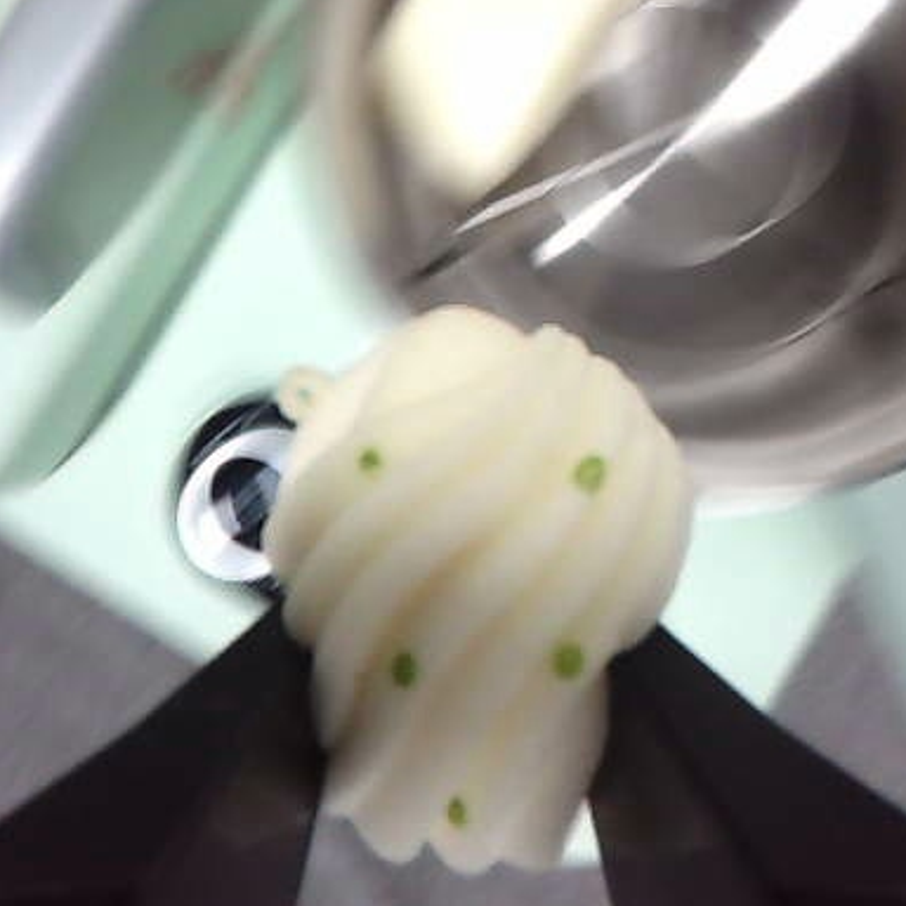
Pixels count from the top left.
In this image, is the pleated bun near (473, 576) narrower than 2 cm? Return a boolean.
False
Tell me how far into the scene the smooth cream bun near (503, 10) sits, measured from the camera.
About 19.7 cm
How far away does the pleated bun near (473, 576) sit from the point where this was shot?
About 10.1 cm
